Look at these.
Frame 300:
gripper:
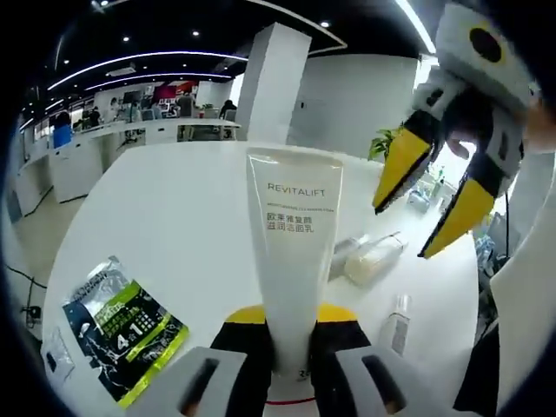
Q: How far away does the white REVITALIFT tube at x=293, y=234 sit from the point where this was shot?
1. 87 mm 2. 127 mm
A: 1
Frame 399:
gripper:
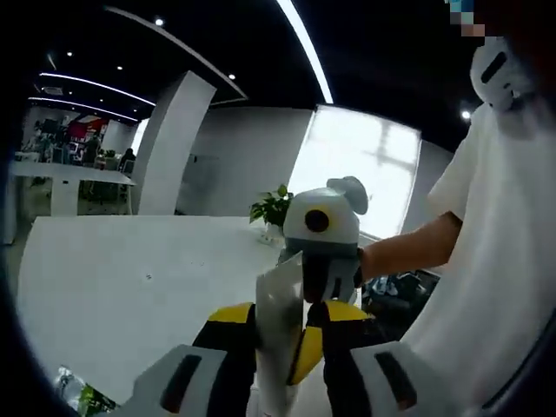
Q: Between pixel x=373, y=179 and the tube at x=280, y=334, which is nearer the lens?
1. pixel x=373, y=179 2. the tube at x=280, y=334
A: 2
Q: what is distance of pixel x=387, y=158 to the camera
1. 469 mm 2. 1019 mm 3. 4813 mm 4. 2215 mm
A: 4
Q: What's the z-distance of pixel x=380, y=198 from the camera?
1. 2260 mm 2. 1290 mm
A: 1
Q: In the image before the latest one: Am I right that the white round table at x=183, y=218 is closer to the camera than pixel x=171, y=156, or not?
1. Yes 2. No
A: 1
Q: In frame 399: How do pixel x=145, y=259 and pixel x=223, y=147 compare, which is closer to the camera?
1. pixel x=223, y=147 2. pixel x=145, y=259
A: 2
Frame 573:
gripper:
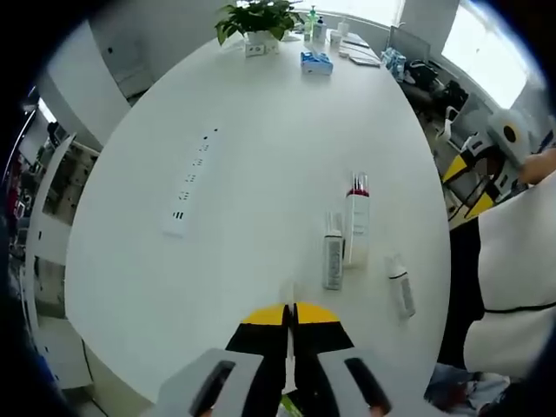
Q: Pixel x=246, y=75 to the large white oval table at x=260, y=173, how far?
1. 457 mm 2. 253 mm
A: 1
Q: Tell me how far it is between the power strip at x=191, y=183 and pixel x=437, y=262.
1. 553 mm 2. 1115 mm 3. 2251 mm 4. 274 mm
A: 1
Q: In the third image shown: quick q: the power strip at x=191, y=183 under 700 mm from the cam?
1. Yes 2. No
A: 1
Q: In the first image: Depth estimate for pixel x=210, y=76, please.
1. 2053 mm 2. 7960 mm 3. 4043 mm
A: 3
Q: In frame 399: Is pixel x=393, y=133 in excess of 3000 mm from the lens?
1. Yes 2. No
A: 2
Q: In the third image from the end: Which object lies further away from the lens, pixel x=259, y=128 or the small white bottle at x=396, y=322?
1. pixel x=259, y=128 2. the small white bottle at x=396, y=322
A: 1
